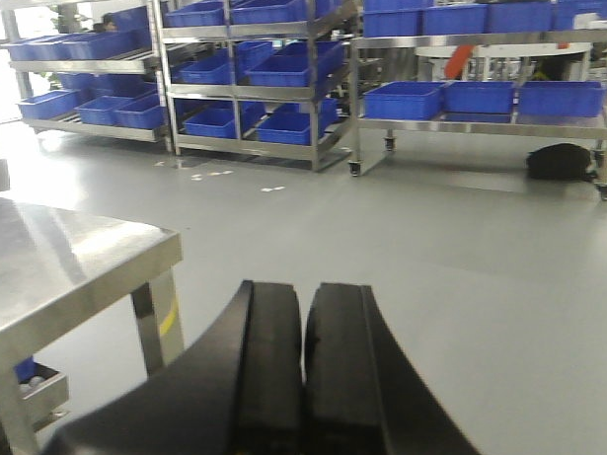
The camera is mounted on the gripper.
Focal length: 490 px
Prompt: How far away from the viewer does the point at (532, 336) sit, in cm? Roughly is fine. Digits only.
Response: 160

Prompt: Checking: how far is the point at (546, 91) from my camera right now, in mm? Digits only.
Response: 2909

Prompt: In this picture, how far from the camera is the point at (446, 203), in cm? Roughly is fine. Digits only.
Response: 269

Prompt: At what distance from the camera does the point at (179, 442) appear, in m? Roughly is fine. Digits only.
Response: 0.06

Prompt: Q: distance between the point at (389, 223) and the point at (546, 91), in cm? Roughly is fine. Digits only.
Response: 134

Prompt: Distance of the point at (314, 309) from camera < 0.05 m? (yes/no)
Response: no

